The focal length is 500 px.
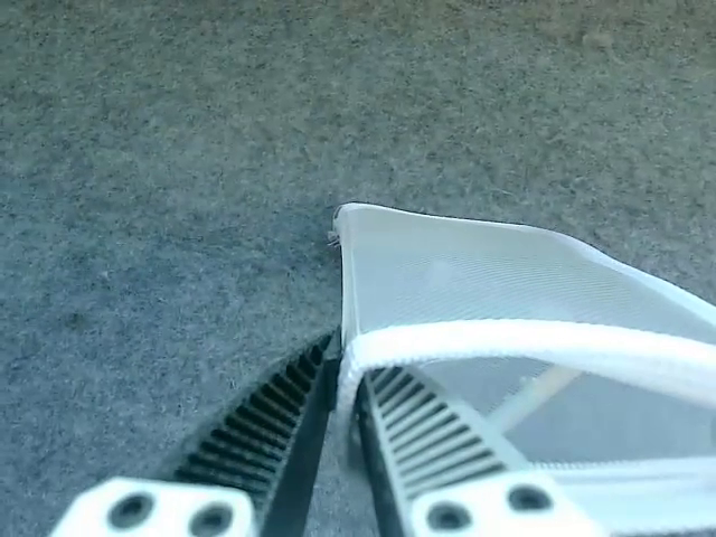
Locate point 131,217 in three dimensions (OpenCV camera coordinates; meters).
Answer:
(-0.142, -0.033, 0.318)

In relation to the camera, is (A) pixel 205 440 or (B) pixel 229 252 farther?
(B) pixel 229 252

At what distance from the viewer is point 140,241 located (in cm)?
31.1

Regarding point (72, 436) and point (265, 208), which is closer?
point (72, 436)

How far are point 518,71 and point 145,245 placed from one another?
281 mm

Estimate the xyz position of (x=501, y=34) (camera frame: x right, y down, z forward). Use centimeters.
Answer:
(10.6, -17.5, 37.7)

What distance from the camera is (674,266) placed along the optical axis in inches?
12.18

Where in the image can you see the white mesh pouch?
[503, 291]

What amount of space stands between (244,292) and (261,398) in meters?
0.200

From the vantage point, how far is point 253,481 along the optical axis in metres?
0.083

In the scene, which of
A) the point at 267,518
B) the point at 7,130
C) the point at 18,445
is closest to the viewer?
the point at 267,518

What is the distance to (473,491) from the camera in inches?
2.99

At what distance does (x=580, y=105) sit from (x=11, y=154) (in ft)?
1.263

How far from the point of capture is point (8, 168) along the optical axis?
0.330 meters

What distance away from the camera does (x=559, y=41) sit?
37.5 centimetres

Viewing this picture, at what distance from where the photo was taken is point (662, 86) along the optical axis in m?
0.361

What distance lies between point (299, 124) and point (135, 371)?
18.7cm

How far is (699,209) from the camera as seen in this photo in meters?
0.324
